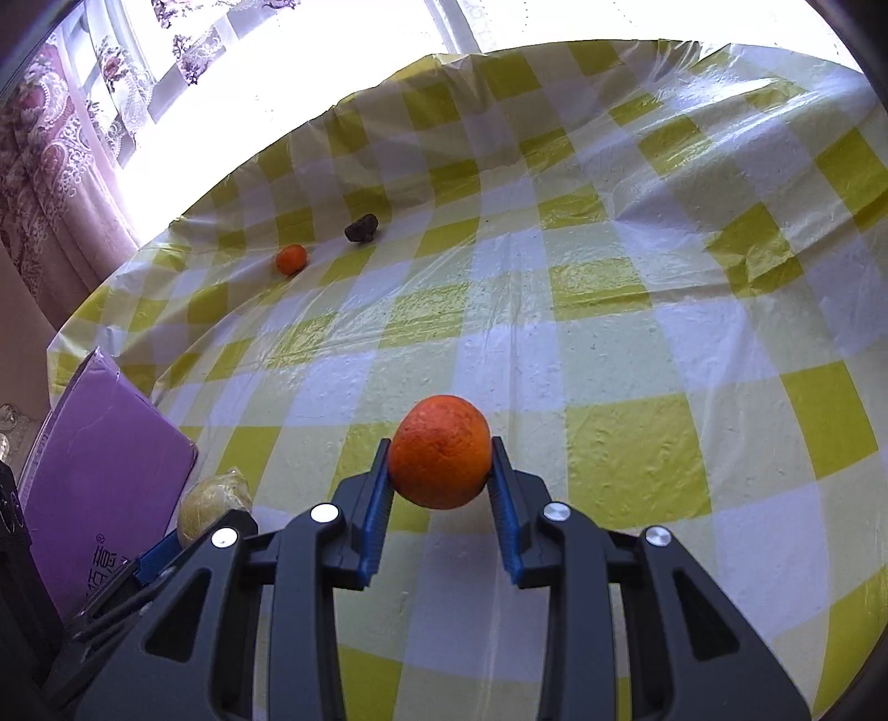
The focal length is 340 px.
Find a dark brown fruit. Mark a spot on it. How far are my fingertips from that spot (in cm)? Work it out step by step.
Where the fingertips would meet: pixel (445, 460), depth ≈ 12.9 cm
Dark brown fruit: pixel (361, 228), depth ≈ 34.9 cm
Forward = object depth - fingertip depth = 34.9 - 12.9 = 22.0 cm
Right of the fingertips ≈ -9.0 cm
Down from the fingertips ≈ -18.8 cm
Straight-line distance = √(forward² + right² + down²) = √(22.0² + (-9.0)² + (-18.8)²) = 30.3 cm
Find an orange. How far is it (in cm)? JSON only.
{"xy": [440, 451], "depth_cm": 9.6}
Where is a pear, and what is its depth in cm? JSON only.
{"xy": [213, 501], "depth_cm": 12.4}
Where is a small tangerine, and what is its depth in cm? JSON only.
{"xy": [291, 258], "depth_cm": 37.6}
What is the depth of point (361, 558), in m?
0.069
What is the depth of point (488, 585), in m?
0.105
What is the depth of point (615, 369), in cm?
14.6
